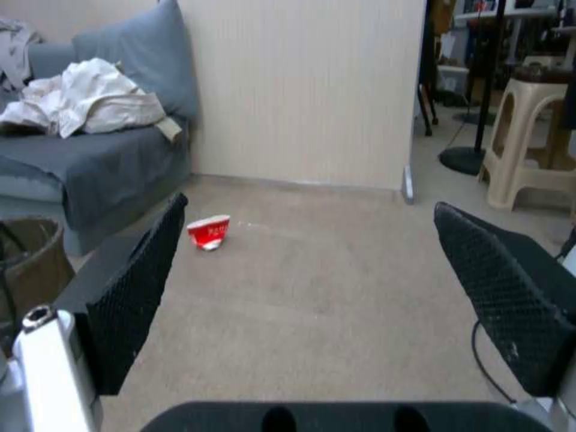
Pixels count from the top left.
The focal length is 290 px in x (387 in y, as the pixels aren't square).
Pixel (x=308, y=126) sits 1.48 m from the camera.
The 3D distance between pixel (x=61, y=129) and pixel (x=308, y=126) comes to 1.07 m.
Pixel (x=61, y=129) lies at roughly 1.18 m from the camera.
